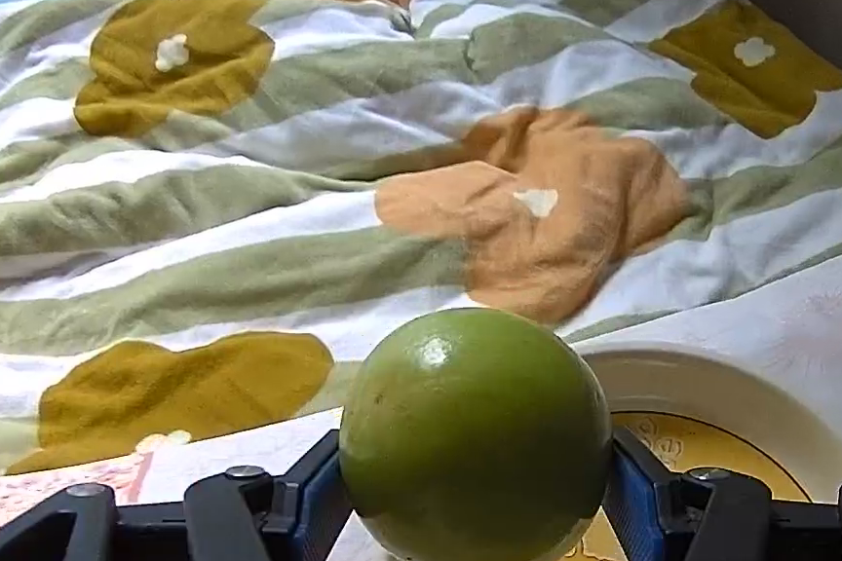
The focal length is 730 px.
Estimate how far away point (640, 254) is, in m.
0.641
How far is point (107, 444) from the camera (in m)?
0.500
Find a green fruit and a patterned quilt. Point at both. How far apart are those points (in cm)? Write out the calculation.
Green fruit: pixel (477, 423), depth ≈ 11.3 cm
Patterned quilt: pixel (64, 230), depth ≈ 62.9 cm
Difference across the image ≈ 41.3 cm
Depth difference = 62.9 - 11.3 = 51.6 cm
Straight-line distance = √(difference across the image² + depth difference²) = √(41.3² + 51.6²) = 66.1 cm
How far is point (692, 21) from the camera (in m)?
0.870
